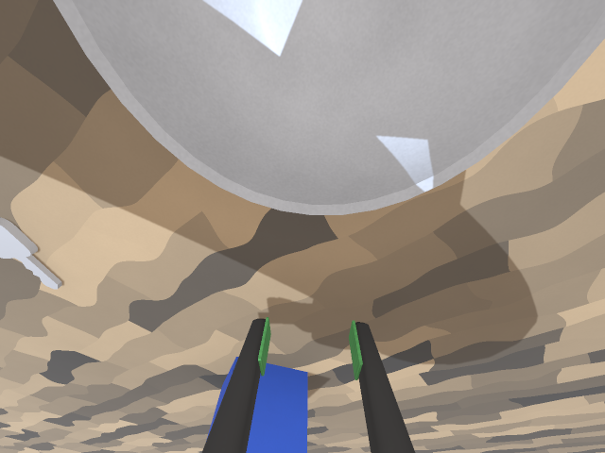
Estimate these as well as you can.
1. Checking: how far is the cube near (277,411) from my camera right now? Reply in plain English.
I'd estimate 0.14 m.
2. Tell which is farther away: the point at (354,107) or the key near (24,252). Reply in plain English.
My answer is the key near (24,252).
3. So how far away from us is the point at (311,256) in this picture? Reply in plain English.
About 0.10 m.
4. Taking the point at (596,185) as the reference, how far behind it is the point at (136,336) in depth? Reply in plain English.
Just about 0.07 m.
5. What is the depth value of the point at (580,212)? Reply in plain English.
Close to 0.08 m.
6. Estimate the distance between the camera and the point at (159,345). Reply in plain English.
Around 0.15 m.
